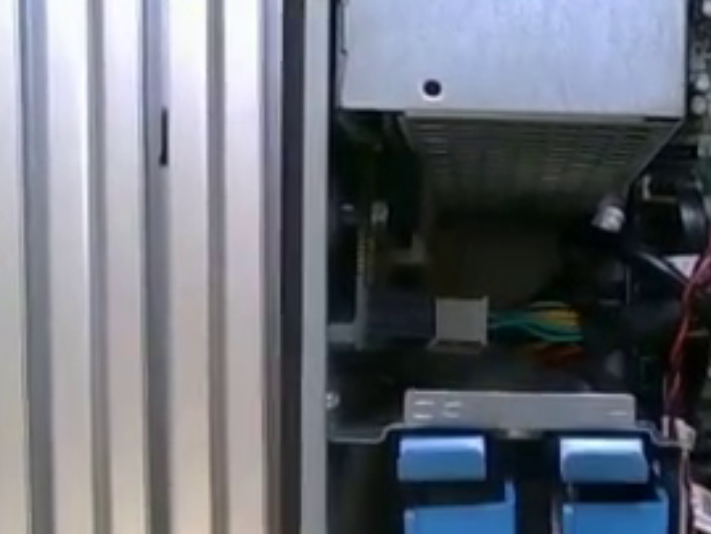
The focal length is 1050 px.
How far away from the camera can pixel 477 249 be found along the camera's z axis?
32.9cm

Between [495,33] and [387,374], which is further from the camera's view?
[387,374]

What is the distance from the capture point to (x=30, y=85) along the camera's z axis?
0.377 m

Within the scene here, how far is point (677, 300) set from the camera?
0.892 ft

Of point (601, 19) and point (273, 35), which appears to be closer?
point (601, 19)

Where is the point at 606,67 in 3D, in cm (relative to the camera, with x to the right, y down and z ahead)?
(4.5, -3.6, 19.0)

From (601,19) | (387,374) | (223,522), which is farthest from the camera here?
(223,522)

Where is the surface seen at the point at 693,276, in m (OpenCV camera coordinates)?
(0.091, 0.002, 0.274)

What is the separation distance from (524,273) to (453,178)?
3.09 inches

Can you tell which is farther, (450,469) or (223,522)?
(223,522)

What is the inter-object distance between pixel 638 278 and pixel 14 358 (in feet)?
0.687

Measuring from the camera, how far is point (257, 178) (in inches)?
14.61

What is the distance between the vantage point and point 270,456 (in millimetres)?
361

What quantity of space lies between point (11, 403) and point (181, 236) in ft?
0.256

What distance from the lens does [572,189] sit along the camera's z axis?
0.882ft

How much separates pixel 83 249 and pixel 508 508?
0.714ft

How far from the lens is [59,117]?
376 millimetres

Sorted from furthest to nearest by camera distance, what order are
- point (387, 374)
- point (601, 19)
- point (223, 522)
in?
1. point (223, 522)
2. point (387, 374)
3. point (601, 19)

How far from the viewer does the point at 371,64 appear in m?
0.194

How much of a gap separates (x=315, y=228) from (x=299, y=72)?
0.094 ft

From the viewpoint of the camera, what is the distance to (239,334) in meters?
0.366

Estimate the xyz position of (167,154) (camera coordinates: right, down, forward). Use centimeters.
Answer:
(-6.1, -3.6, 37.4)

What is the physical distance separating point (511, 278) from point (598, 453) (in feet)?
0.468
